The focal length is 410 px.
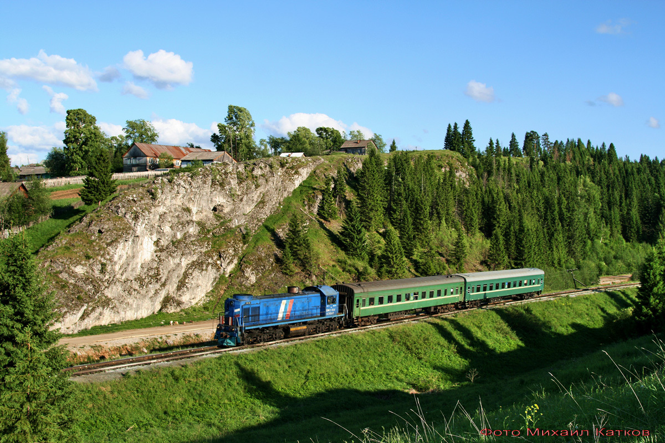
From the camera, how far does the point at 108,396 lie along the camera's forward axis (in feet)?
74.0

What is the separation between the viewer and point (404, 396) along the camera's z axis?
27.7 metres

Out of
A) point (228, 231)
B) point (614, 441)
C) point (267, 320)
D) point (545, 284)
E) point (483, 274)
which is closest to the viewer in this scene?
point (614, 441)

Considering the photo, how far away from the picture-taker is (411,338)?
117 ft

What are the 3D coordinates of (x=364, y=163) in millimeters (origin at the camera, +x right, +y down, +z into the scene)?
(6060, -10928, 75875)

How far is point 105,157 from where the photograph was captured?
46875mm

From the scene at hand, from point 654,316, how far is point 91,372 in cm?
4738

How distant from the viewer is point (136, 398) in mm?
23094

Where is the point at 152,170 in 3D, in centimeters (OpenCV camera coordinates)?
(-3158, -897, 7106)

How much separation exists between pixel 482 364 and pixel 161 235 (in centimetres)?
3589

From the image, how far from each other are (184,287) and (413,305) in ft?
83.6

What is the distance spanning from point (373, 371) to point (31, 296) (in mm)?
23070

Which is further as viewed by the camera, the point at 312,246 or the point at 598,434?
the point at 312,246

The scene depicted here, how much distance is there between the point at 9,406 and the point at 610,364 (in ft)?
106

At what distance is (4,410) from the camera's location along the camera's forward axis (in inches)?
566

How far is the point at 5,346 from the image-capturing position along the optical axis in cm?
1530

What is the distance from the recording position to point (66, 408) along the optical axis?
1628 centimetres

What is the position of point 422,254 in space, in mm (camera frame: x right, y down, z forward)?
(15210, 5569, 68562)

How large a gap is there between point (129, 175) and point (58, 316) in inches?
1936

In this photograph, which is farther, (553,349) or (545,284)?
(545,284)

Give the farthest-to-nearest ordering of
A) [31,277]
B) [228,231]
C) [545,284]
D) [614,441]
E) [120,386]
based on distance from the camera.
1. [545,284]
2. [228,231]
3. [120,386]
4. [31,277]
5. [614,441]

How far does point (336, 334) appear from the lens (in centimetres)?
3353

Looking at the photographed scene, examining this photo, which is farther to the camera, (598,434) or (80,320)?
(80,320)
